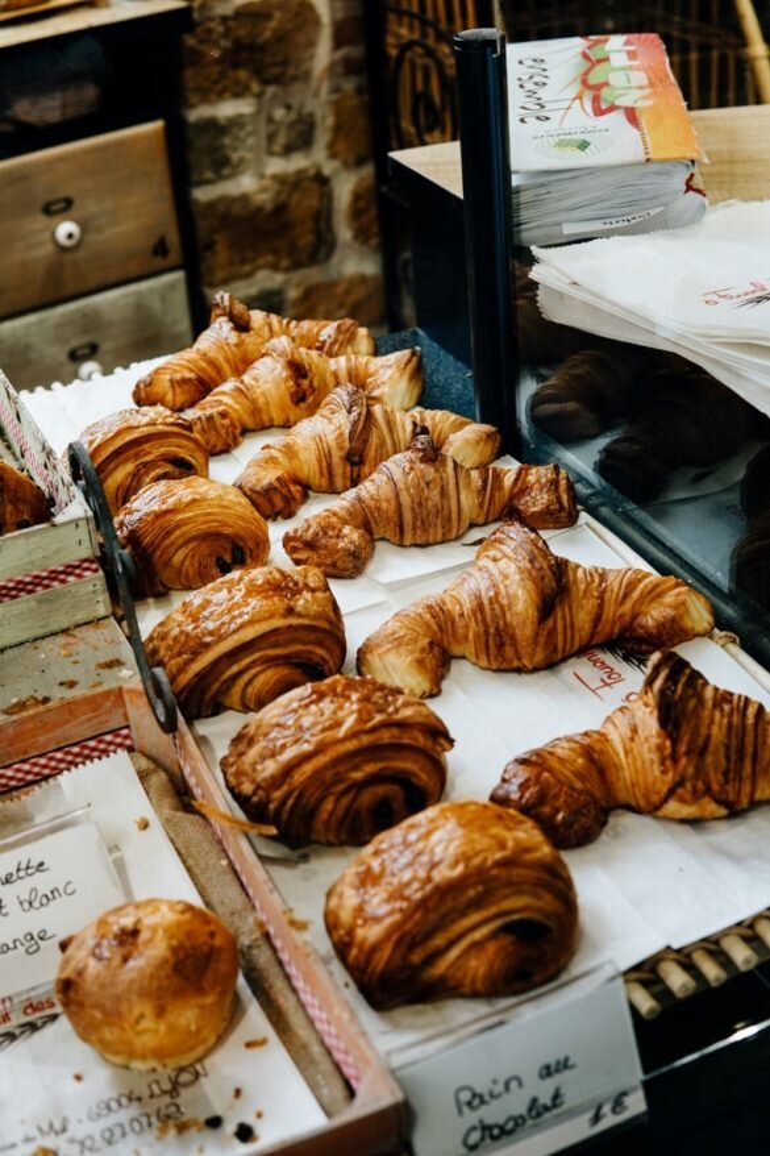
Side to side, the width of the baked muffin at pixel column 149, row 982 is about 3.1 inches.
Along its longest axis, the croissant at pixel column 529, row 614 measures 6.9 inches.
Of the pair the baked muffin at pixel column 149, row 982 and the croissant at pixel column 529, row 614, the one farther out is the croissant.
The distance from the camera to the black metal pole at pixel column 490, row 225 comes out to 45.4 inches.
